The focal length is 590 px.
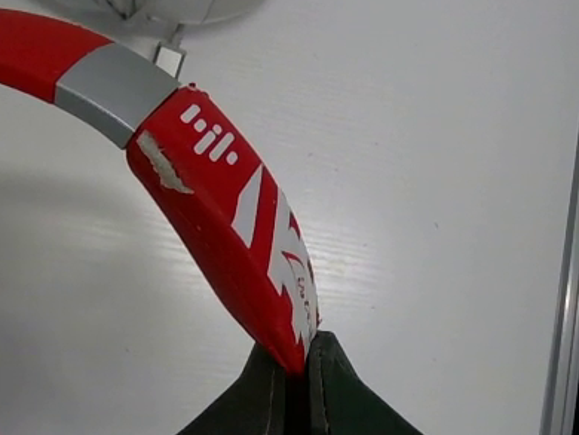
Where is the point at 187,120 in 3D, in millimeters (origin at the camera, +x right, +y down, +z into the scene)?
(-17, -16, 101)

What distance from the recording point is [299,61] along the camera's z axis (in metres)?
0.401

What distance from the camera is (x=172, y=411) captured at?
14.33 inches

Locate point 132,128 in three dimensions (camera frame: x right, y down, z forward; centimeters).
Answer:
(-2.5, -1.4, 9.5)

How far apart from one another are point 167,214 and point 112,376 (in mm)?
285

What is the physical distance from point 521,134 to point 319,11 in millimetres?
179

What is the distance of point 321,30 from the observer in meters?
0.406

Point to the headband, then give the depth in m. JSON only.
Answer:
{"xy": [216, 181], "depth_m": 0.100}

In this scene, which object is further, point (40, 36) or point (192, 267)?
point (192, 267)

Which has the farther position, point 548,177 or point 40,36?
point 548,177

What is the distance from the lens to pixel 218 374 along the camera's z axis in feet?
1.224

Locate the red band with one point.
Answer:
[299,337]

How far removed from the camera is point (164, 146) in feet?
0.316

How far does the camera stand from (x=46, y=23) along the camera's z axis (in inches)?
4.09

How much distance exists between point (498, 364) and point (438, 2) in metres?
0.272

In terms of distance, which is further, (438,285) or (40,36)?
(438,285)

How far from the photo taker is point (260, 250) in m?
0.106

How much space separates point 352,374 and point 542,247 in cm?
38.5

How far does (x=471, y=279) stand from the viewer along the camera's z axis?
1.398 ft
